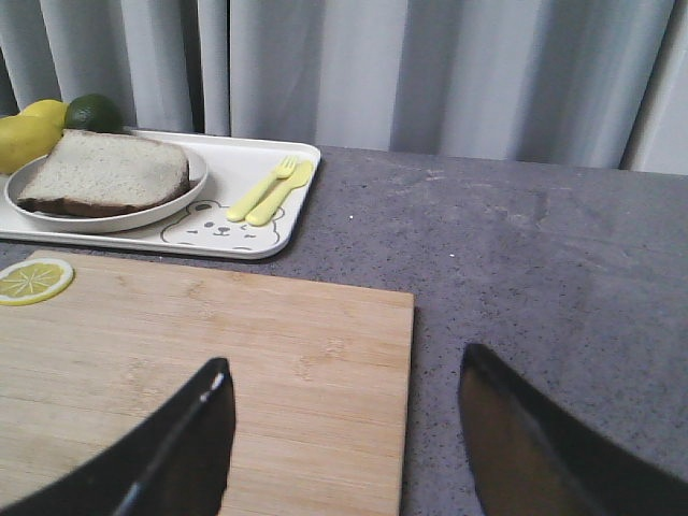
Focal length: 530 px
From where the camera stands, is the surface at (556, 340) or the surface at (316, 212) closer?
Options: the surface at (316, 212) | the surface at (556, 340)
the surface at (556, 340)
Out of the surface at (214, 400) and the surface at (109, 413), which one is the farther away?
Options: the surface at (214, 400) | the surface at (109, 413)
the surface at (109, 413)
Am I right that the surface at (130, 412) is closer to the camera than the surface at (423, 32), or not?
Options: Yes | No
Yes
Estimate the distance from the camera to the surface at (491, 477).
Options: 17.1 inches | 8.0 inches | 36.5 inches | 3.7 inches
3.7 inches
